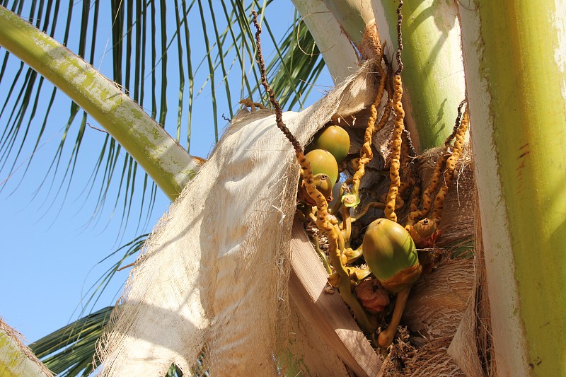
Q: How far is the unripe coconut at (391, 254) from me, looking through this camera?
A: 1.82 meters
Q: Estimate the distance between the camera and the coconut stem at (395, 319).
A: 1.88 meters
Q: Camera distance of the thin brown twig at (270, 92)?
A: 1.79 meters
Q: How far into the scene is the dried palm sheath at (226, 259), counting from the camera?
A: 1.97 meters
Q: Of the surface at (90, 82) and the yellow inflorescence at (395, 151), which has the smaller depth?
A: the yellow inflorescence at (395, 151)
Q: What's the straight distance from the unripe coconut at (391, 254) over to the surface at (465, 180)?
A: 0.24 meters
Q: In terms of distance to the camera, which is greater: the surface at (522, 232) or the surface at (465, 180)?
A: the surface at (465, 180)
